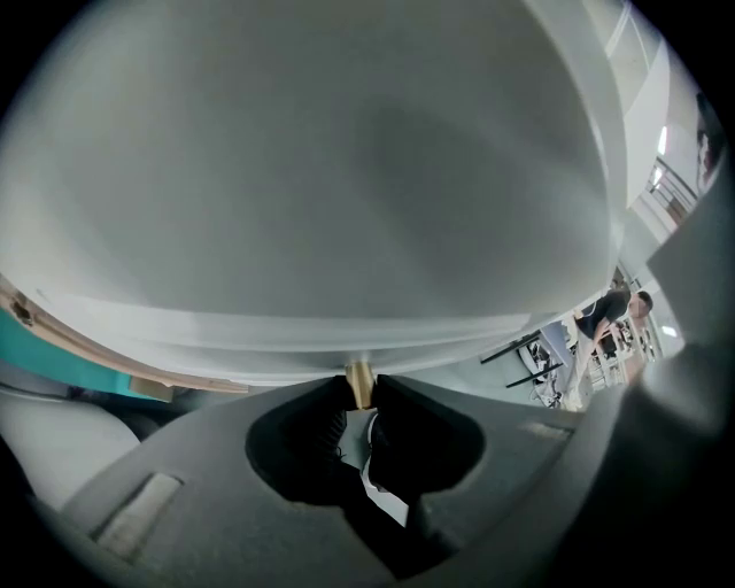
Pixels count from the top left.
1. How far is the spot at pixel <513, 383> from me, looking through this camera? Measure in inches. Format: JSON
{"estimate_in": 34.1}
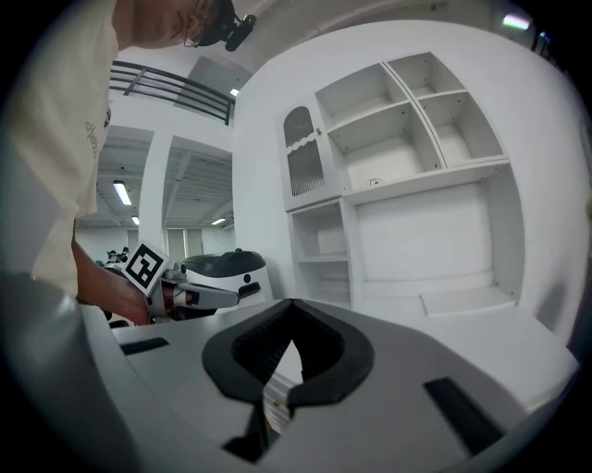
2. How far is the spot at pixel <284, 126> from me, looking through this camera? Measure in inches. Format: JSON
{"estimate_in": 27.5}
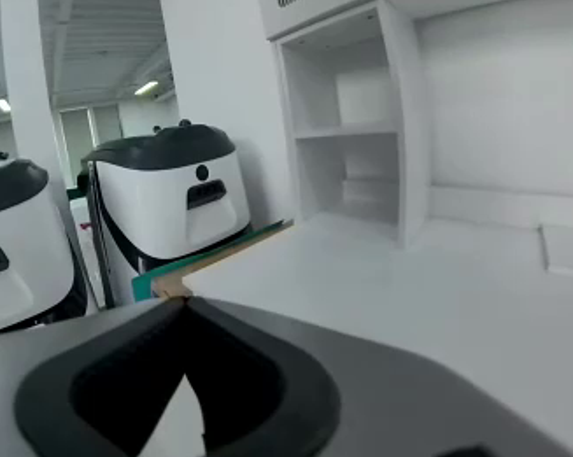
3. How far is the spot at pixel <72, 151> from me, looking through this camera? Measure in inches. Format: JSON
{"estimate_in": 154.7}
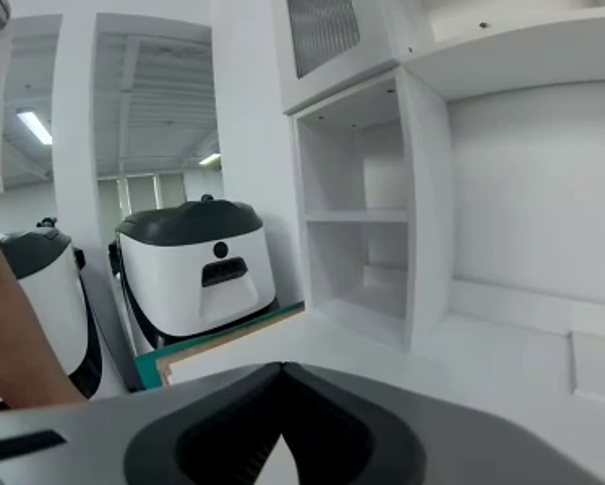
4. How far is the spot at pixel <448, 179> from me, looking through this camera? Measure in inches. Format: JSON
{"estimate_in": 18.9}
